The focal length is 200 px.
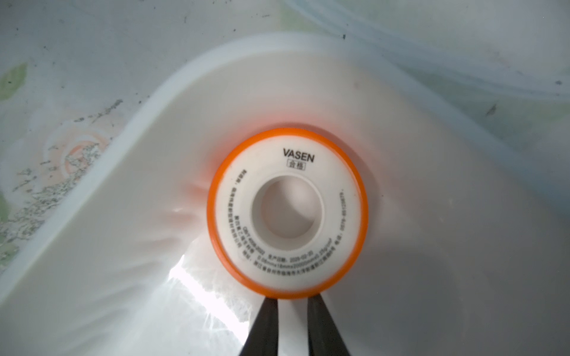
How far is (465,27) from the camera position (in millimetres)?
127

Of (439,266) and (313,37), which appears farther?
(313,37)

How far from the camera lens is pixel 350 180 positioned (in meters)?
0.10

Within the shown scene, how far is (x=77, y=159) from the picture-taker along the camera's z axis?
131 mm

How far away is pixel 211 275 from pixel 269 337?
0.06 metres

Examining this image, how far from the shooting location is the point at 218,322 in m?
0.11

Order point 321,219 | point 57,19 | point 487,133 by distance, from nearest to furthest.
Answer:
point 321,219 < point 487,133 < point 57,19

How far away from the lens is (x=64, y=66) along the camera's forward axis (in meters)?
0.14

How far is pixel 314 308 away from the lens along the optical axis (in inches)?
3.19

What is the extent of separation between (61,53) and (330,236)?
0.21m

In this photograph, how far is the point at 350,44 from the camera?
13.0 cm

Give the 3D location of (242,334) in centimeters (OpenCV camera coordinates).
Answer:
(-2.5, 7.7, 11.0)

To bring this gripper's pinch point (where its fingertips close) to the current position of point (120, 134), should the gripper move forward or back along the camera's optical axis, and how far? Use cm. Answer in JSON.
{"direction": "forward", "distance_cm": 3.6}

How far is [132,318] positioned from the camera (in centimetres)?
11.2

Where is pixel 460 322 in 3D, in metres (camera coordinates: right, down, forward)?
(0.093, 0.070, 0.107)

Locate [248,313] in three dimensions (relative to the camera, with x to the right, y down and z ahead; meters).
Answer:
(-0.022, 0.067, 0.112)

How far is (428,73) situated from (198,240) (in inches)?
6.68

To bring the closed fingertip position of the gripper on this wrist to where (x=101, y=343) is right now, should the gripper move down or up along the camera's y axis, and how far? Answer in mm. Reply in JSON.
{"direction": "down", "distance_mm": 31}

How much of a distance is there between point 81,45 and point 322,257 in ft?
0.68

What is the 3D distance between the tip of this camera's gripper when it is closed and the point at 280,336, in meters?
0.03

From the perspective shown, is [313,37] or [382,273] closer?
[382,273]

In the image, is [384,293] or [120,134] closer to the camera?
[384,293]

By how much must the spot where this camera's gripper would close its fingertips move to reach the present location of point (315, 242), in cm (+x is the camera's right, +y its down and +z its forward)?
(1.3, -2.4, 0.2)

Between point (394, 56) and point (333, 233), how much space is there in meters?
0.11

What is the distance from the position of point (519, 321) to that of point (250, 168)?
16.1cm

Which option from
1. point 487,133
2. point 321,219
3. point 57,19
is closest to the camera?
point 321,219

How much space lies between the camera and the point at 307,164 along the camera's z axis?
0.10 metres
